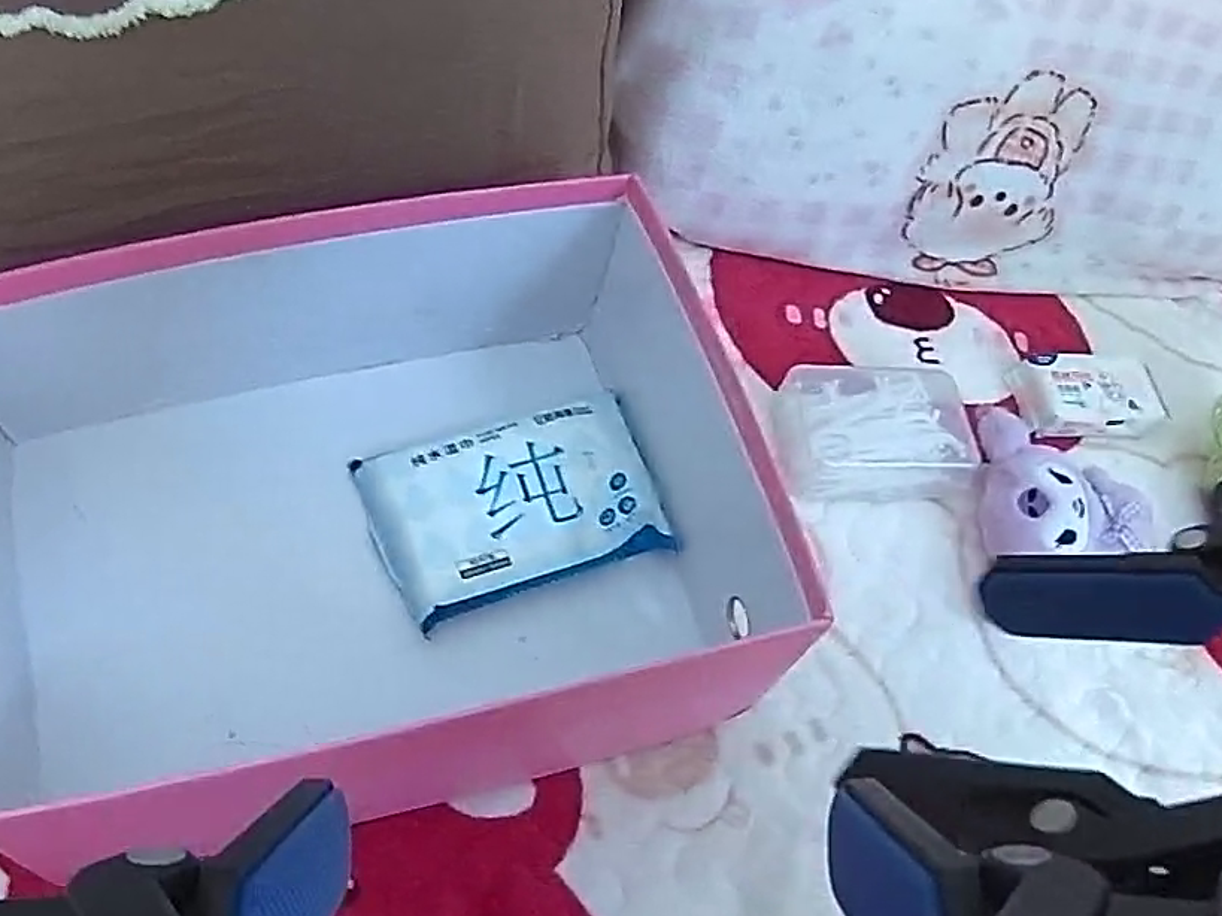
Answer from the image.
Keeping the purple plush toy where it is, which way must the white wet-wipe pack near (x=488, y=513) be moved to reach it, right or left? Right
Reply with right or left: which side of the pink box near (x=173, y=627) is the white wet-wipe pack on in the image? Right
